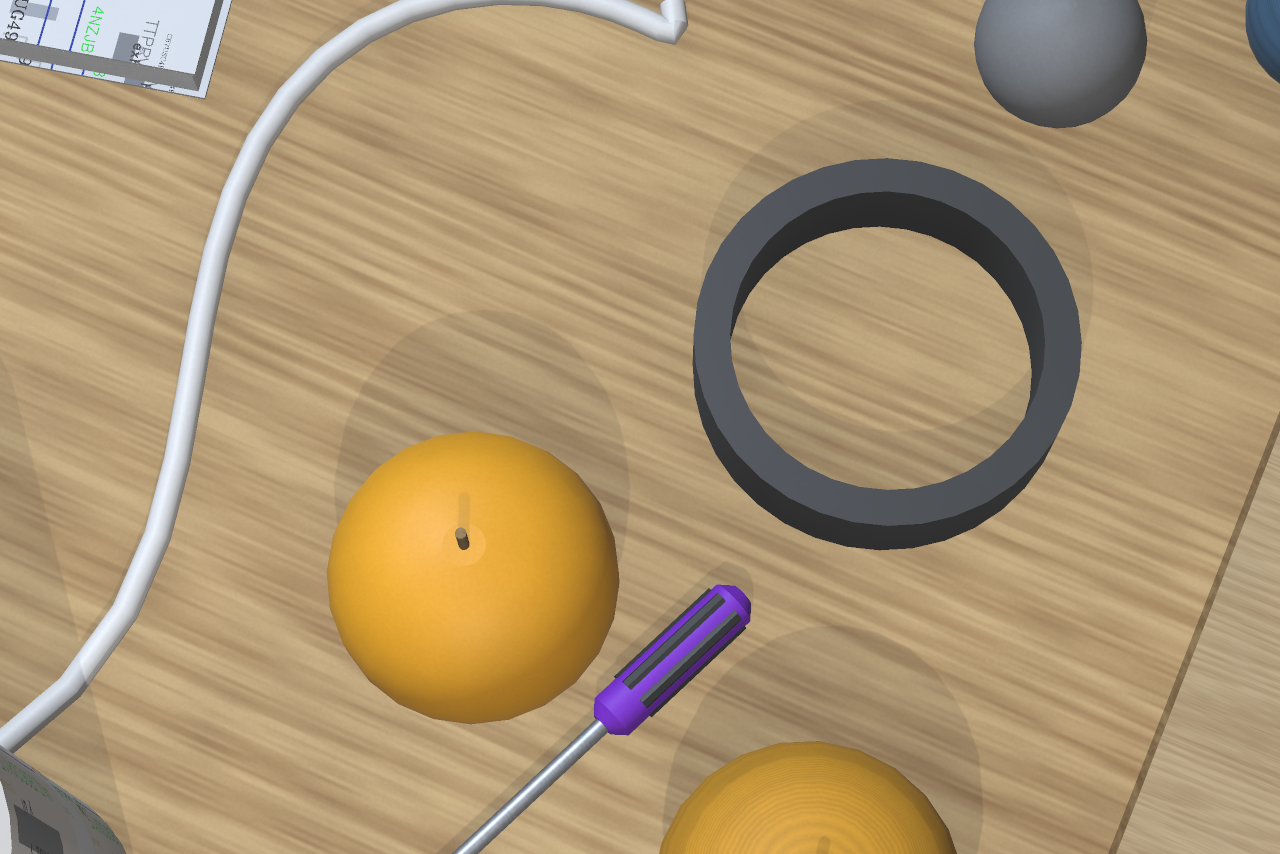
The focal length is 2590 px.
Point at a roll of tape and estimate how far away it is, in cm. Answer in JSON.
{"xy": [939, 217], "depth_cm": 64.5}
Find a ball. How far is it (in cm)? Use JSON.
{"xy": [1060, 57], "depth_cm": 63.0}
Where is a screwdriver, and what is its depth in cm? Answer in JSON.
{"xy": [637, 692], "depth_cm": 61.3}
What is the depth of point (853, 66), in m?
0.67
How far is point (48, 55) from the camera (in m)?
0.67
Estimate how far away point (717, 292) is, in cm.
62.9
